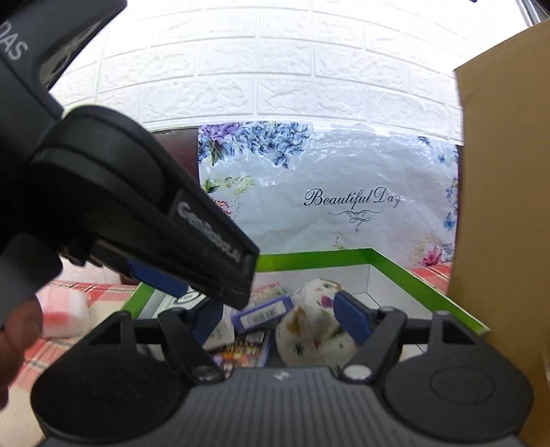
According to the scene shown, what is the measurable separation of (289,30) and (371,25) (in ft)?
0.55

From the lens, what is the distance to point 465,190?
0.573 feet

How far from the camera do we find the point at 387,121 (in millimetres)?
389

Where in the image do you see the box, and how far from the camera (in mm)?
[344, 256], 318 mm

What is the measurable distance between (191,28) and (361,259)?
0.47 metres

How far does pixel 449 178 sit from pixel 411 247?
157mm

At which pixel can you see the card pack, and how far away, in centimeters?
(263, 313), 21.7 centimeters

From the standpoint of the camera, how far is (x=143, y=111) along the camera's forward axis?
1.104 ft

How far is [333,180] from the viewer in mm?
377

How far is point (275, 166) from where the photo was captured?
0.36 metres

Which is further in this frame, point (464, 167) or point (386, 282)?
point (386, 282)

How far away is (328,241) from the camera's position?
39.7cm

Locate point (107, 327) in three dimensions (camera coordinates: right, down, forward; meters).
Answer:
(-0.059, 0.031, 0.068)

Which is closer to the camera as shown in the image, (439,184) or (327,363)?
(327,363)

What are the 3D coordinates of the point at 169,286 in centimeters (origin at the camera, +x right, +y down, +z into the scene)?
(-7.2, 3.2, 15.2)

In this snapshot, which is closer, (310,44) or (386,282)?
(386,282)

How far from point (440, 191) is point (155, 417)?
50.4cm

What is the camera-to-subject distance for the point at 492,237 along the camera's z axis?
139mm

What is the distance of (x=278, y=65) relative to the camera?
34.8 centimetres
